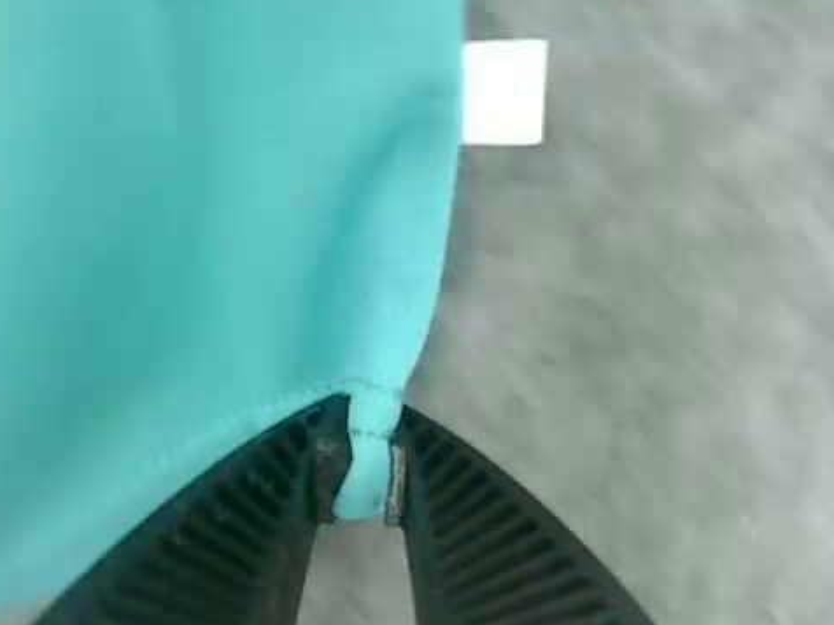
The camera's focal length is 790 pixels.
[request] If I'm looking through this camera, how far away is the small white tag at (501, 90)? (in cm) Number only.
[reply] 12.0
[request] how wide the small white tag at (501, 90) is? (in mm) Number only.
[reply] 13
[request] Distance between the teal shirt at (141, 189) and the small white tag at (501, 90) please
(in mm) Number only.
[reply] 55
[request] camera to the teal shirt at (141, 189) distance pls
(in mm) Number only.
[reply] 113
